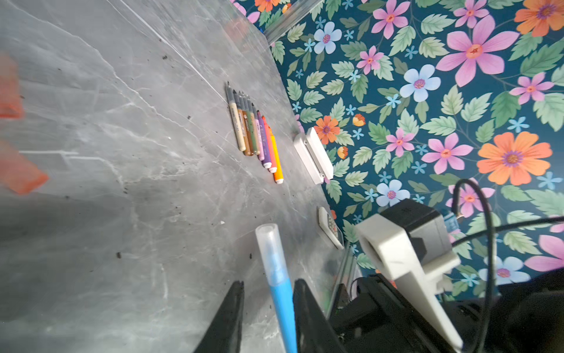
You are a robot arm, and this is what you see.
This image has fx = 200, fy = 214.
How far is it, along the gripper's heading, from the fingertips to the blue pen at (282, 299) in metres? Answer in a sentence.
The blue pen at (282, 299) lies ahead of the gripper tips, along the gripper axis, by 0.021 metres.
Please check if the fingers are aligned to the blue pen at (282, 299) within 0.02 metres.
No
